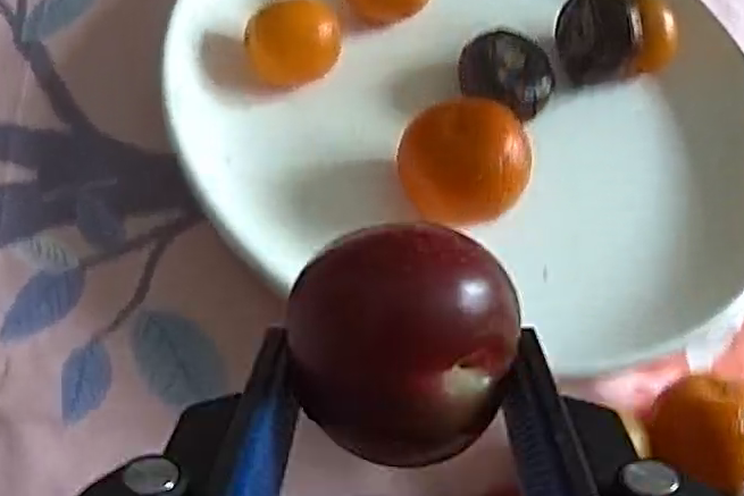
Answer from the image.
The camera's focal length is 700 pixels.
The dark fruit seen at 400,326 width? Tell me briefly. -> Looks like 0.035 metres.
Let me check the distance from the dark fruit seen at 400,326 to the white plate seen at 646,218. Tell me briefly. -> 0.195 metres
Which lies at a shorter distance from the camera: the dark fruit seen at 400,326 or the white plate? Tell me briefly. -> the dark fruit
